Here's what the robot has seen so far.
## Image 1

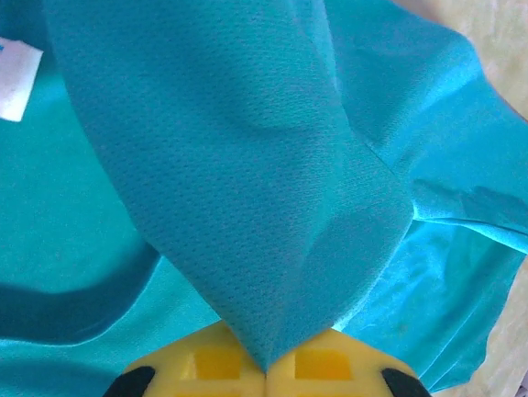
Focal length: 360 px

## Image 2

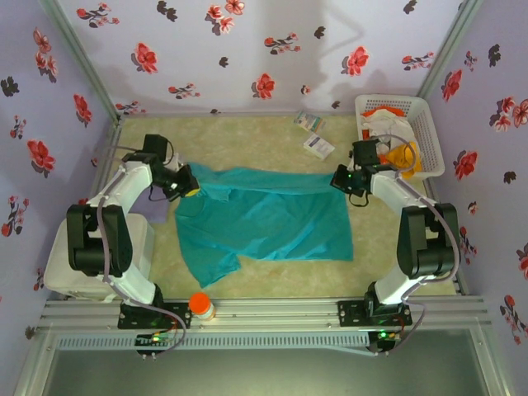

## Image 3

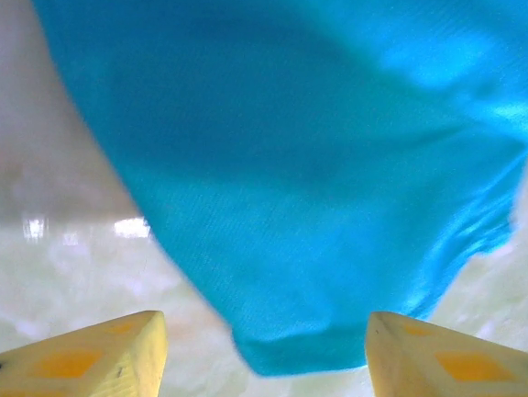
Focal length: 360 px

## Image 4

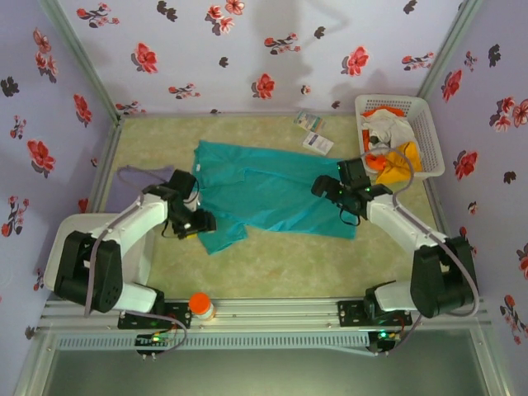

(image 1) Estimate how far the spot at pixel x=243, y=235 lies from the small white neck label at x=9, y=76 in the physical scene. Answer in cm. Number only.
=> 10.6
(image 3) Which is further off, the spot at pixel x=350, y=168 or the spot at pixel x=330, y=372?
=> spot at pixel x=330, y=372
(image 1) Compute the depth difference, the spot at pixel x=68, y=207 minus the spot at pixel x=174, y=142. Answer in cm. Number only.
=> 7.1
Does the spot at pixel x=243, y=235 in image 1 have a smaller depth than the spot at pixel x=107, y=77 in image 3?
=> Yes.
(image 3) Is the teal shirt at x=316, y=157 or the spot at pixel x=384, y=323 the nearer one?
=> spot at pixel x=384, y=323
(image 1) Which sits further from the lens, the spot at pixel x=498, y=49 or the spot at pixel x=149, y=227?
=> spot at pixel x=498, y=49
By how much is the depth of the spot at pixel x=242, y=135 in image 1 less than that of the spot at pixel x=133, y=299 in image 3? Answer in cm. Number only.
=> 5.1
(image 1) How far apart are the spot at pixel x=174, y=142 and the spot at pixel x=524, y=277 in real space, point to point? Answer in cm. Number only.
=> 57.0
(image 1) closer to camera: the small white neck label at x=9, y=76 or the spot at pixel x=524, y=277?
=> small white neck label at x=9, y=76
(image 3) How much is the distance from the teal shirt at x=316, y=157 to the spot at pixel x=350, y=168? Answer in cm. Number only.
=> 1.5
